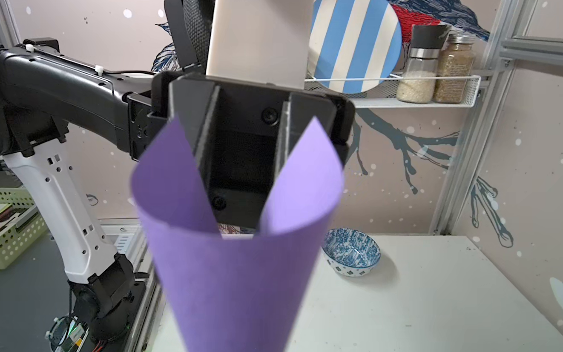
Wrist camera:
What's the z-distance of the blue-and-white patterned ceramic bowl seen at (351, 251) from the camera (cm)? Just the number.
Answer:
69.0
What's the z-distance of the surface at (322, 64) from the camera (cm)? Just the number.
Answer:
59.8
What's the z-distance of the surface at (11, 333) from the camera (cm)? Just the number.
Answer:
44.2
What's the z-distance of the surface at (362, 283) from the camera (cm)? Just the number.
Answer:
63.6
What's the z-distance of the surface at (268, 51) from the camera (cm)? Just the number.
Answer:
13.4
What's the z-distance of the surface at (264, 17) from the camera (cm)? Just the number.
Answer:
12.6
